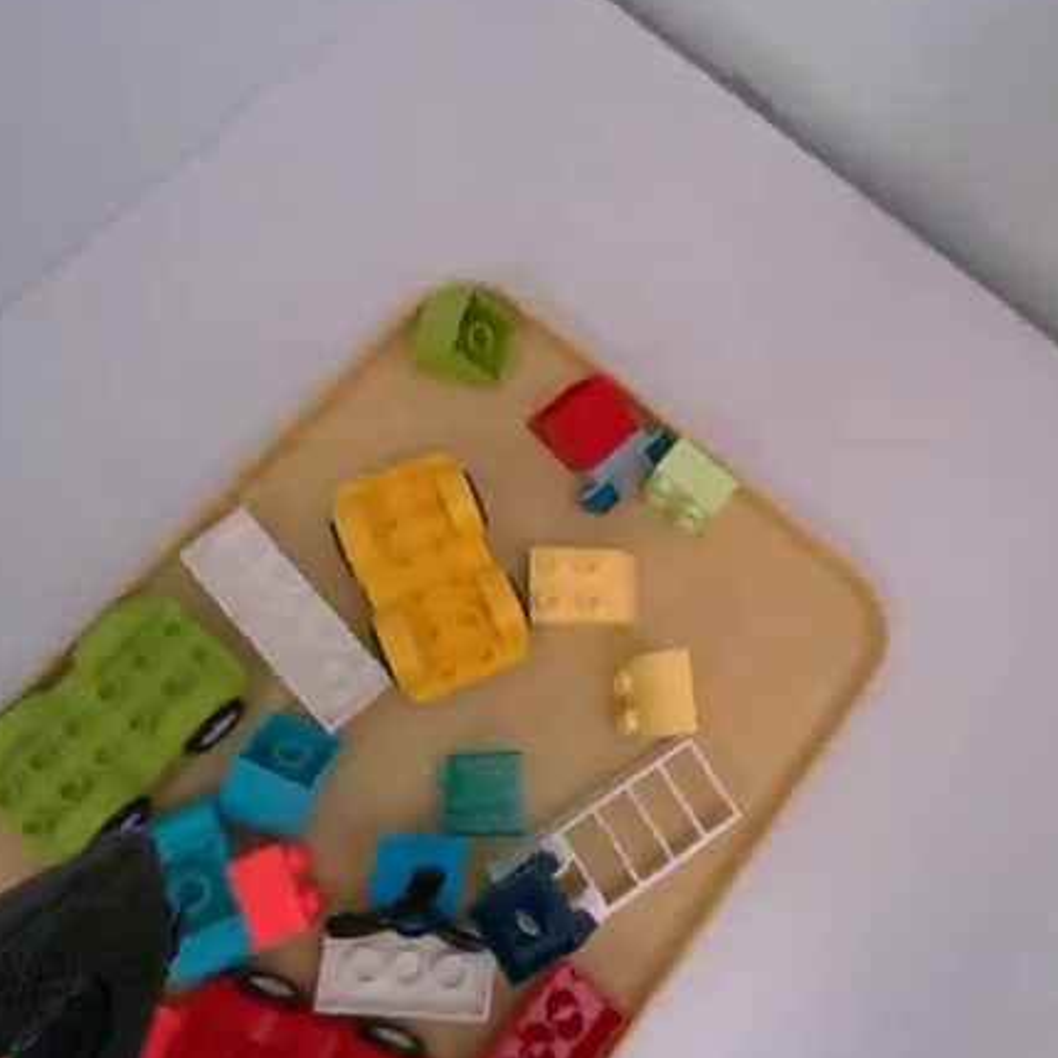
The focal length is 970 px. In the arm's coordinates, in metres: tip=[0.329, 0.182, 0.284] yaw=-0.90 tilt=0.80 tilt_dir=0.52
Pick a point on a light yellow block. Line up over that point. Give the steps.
Light yellow block: pixel (583, 585)
Where the gripper would land: (531, 868)
Gap right in the picture ≈ 0.020 m
Gap up in the picture ≈ 0.112 m
Picture right, in the arm's axes = (cos(yaw), sin(yaw)) = (cos(-0.90), sin(-0.90)) = (0.622, -0.783)
Picture up, in the arm's axes = (-sin(yaw), cos(yaw)) = (0.783, 0.622)
Move = gap right × picture right + gap up × picture up = 0.020 × (0.622, -0.783) + 0.112 × (0.783, 0.622) = (0.100, 0.054) m
New position = tip + move = (0.329, 0.182) + (0.100, 0.054) = (0.429, 0.236) m
Distance to move = √(0.100² + 0.054²) = 0.114 m
Lined up to begin with (within 0.02 m)? 0.114 ≥ 0.02, so no
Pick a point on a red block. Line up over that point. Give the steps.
Red block: pixel (590, 420)
Where the gripper would land: (531, 868)
Gap right in the picture ≈ 0.021 m
Gap up in the picture ≈ 0.184 m
Picture right, in the arm's axes = (cos(yaw), sin(yaw)) = (cos(-0.90), sin(-0.90)) = (0.622, -0.783)
Picture up, in the arm's axes = (-sin(yaw), cos(yaw)) = (0.783, 0.622)
Move = gap right × picture right + gap up × picture up = 0.021 × (0.622, -0.783) + 0.184 × (0.783, 0.622) = (0.157, 0.098) m
New position = tip + move = (0.329, 0.182) + (0.157, 0.098) = (0.486, 0.280) m
Distance to move = √(0.157² + 0.098²) = 0.185 m
Lined up to begin with (within 0.02 m)? 0.185 ≥ 0.02, so no
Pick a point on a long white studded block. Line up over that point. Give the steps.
Long white studded block: pixel (260, 590)
Where the gripper would land: (531, 868)
Gap right in the picture ≈ -0.111 m
Gap up in the picture ≈ 0.107 m
Picture right, in the arm's axes = (cos(yaw), sin(yaw)) = (cos(-0.90), sin(-0.90)) = (0.622, -0.783)
Picture up, in the arm's axes = (-sin(yaw), cos(yaw)) = (0.783, 0.622)
Move = gap right × picture right + gap up × picture up = -0.111 × (0.622, -0.783) + 0.107 × (0.783, 0.622) = (0.015, 0.153) m
New position = tip + move = (0.329, 0.182) + (0.015, 0.153) = (0.344, 0.335) m
Distance to move = √(0.015² + 0.153²) = 0.154 m
Lined up to begin with (within 0.02 m)? 0.154 ≥ 0.02, so no
